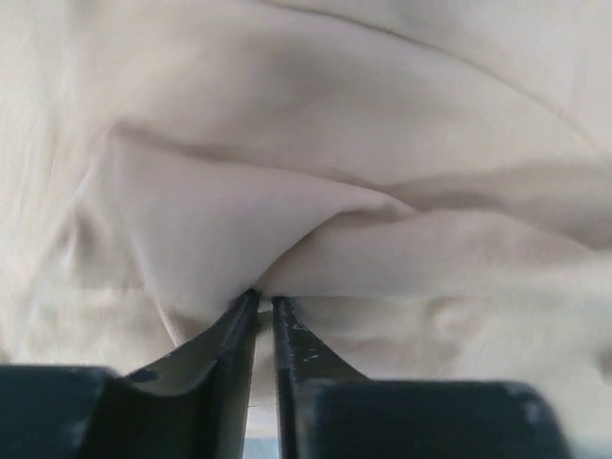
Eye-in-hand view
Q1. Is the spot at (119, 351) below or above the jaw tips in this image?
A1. below

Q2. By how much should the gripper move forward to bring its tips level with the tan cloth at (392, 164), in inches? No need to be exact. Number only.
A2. 1

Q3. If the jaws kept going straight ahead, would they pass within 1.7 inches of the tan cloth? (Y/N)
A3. N

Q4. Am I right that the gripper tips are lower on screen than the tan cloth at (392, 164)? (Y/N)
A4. Y

